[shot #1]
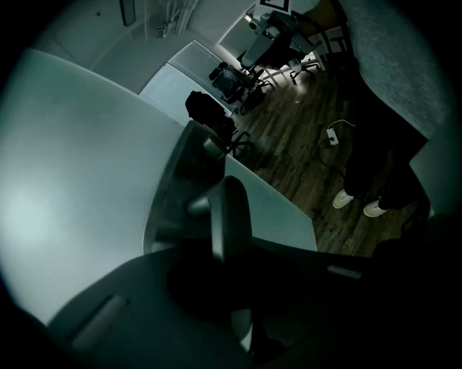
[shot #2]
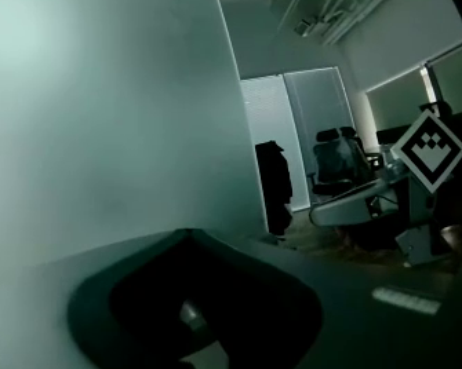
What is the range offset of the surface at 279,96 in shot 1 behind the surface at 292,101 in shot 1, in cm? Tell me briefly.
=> The surface at 279,96 in shot 1 is 26.7 centimeters farther back.
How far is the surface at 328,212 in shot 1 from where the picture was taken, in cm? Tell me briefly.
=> The surface at 328,212 in shot 1 sits about 66.6 centimeters away.
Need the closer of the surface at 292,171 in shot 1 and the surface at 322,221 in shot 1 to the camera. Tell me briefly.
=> Looks like the surface at 322,221 in shot 1.
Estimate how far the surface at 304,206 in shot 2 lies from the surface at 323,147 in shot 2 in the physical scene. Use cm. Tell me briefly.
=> About 99.1 centimeters, straight-line.
